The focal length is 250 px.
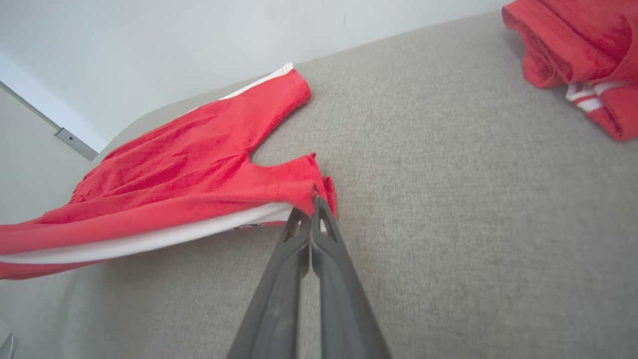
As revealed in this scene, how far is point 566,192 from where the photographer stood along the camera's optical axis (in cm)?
12.9

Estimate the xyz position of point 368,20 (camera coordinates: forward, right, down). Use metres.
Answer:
(0.460, 0.094, -0.342)

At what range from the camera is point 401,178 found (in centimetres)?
17.3

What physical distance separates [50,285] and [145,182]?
0.602 ft

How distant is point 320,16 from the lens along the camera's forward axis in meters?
0.47

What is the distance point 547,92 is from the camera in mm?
170

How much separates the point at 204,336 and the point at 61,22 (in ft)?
3.14

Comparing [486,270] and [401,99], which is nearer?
[486,270]

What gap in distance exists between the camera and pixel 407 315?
12.6 cm

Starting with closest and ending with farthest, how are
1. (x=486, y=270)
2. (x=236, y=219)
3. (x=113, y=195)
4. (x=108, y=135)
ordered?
(x=486, y=270), (x=236, y=219), (x=113, y=195), (x=108, y=135)

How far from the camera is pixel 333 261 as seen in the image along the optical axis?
0.249 ft

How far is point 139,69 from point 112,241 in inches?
29.02

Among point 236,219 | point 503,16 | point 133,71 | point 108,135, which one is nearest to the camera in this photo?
point 236,219

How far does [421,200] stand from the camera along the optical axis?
6.24 inches

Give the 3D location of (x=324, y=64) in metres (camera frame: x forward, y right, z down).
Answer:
(0.336, 0.008, -0.186)

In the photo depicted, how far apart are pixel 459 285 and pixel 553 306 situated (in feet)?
0.13

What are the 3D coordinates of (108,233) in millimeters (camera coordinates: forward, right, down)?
(167, -147, 24)

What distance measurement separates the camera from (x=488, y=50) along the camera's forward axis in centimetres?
22.5

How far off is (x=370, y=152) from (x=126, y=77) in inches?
33.69

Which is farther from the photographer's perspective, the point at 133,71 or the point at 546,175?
the point at 133,71

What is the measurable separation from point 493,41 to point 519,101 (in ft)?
0.34

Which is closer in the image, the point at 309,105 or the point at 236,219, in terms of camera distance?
the point at 236,219

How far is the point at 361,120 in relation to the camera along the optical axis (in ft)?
0.74
